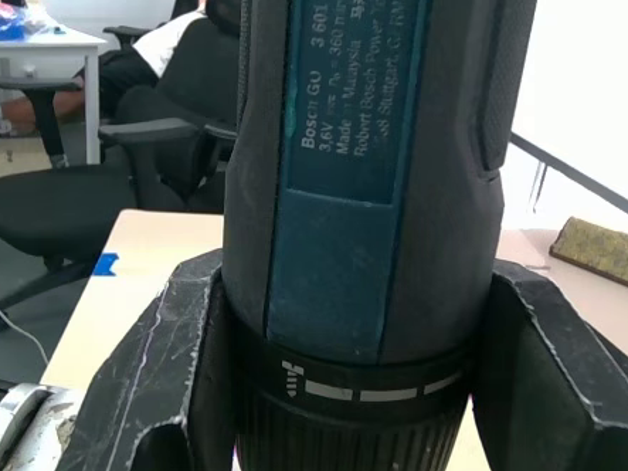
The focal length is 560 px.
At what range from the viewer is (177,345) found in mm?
64

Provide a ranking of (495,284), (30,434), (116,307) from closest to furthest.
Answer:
(495,284), (30,434), (116,307)

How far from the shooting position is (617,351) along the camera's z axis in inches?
2.54

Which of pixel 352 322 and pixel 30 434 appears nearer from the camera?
pixel 352 322

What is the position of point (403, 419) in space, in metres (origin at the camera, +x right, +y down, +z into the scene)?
(0.012, 0.024, 0.074)

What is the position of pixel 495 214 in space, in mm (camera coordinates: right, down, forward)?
(22, -3, 67)

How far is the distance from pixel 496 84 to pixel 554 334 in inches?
1.17

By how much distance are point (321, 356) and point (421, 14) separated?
41mm

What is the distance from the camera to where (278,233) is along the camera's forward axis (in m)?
0.066

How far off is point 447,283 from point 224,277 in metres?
0.030

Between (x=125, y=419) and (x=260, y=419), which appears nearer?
(x=125, y=419)

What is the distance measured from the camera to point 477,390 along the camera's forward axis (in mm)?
84

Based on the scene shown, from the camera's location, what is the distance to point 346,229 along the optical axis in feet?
0.207

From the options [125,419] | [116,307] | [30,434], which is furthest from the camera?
[116,307]

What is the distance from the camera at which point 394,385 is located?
0.232ft

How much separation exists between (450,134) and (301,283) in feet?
0.079

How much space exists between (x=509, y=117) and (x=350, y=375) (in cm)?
3.6

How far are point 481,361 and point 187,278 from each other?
4.3 centimetres

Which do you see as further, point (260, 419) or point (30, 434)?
point (30, 434)

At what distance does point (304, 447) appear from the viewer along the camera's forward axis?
0.076 meters

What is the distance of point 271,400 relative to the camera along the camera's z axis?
0.247ft

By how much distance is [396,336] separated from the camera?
6.8 centimetres

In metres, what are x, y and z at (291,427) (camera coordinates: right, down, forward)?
(-0.003, 0.025, 0.075)
